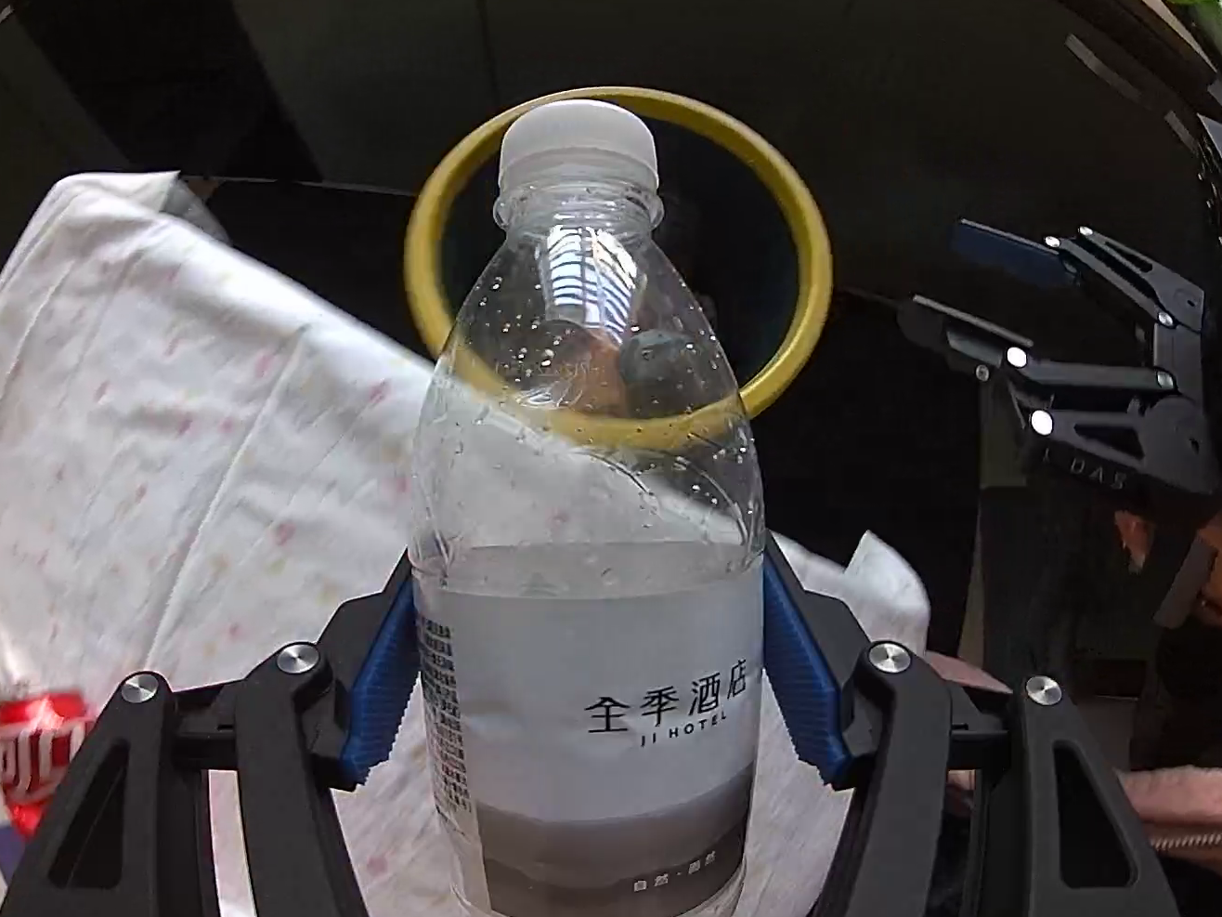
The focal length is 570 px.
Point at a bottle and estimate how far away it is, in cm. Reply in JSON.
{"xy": [590, 537], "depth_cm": 8.0}
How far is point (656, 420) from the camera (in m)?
0.089
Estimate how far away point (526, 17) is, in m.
0.567
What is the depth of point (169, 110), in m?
0.793
